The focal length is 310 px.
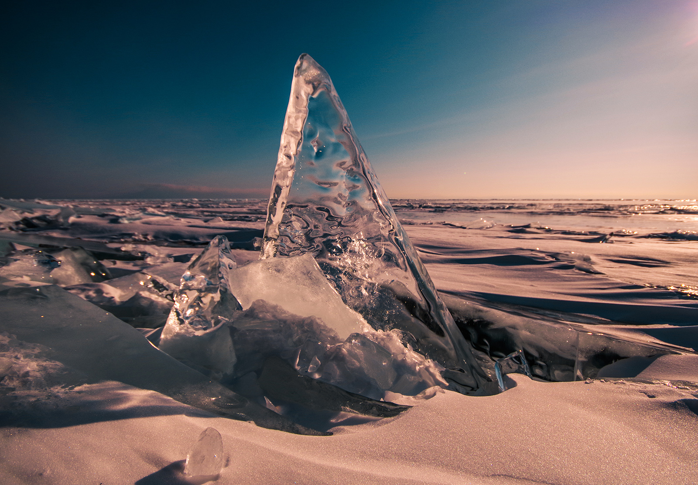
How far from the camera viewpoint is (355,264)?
3.43 feet

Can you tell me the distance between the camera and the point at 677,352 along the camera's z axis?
1003 mm

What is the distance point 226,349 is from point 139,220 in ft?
20.2

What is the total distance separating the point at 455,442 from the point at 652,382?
2.04 ft

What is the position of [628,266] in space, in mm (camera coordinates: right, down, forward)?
(2466, 216, 2750)

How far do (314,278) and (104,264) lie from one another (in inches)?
76.4

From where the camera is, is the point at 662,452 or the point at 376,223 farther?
the point at 376,223

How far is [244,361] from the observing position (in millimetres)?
789

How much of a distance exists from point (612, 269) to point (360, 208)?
2715 mm

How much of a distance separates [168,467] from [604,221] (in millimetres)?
10705

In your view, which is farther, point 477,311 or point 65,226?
point 65,226

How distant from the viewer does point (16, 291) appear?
2.67 ft

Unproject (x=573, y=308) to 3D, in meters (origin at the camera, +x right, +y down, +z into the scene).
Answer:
(1.24, 0.36, 1.72)

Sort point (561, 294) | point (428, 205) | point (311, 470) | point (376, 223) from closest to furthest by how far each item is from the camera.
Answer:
point (311, 470) < point (376, 223) < point (561, 294) < point (428, 205)

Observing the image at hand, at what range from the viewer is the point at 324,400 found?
0.70 metres

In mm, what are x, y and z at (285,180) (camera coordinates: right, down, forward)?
(-219, -212, 1068)

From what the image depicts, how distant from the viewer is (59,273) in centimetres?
148

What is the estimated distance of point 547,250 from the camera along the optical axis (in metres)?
3.44

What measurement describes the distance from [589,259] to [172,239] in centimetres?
484

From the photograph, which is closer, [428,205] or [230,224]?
[230,224]

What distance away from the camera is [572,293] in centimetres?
199

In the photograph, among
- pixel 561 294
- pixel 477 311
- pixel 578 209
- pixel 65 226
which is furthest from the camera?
pixel 578 209

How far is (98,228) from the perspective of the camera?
14.4 feet
